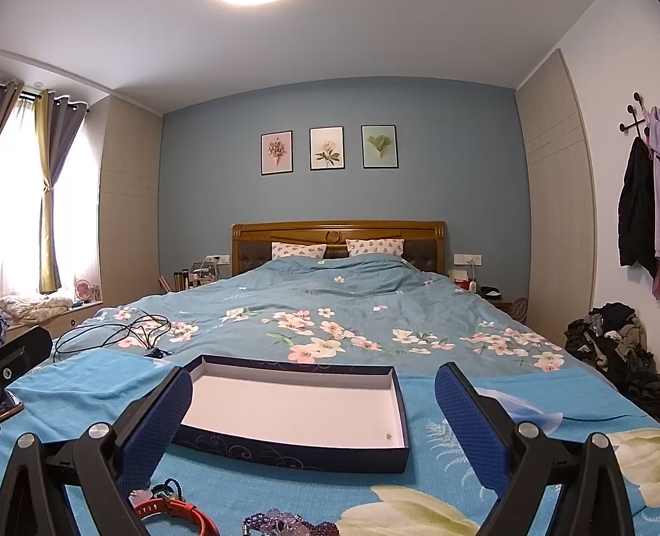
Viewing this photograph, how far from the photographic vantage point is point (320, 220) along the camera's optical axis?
2495 mm

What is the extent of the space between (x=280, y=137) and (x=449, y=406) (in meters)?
2.72

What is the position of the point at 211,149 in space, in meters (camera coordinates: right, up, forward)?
(-1.122, 1.171, 2.580)

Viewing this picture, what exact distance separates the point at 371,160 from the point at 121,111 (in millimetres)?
2372

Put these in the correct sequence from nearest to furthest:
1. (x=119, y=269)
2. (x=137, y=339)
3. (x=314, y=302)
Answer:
(x=137, y=339), (x=314, y=302), (x=119, y=269)

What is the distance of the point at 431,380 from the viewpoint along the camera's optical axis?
39.7 cm

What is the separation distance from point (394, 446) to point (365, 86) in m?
2.76

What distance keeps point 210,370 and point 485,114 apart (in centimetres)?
284.8

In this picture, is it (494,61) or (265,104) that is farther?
(265,104)

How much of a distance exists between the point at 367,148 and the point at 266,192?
95.5 centimetres

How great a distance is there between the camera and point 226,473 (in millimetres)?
214

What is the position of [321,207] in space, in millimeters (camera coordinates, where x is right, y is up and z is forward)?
(-68, 509, 2484)

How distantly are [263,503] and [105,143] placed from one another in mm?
2871

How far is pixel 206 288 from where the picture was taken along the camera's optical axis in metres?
1.64

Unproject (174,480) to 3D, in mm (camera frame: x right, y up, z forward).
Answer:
(-136, -189, 190)

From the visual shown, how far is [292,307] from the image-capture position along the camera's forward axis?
40.41 inches

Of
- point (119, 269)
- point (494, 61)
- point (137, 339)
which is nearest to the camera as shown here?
point (137, 339)

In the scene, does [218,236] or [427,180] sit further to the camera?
[218,236]

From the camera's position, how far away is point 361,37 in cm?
172.2

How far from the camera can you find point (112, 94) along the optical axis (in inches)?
72.44

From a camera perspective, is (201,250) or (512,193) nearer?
(512,193)

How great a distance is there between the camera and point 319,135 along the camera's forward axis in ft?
7.96

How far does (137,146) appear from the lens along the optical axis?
7.588 feet
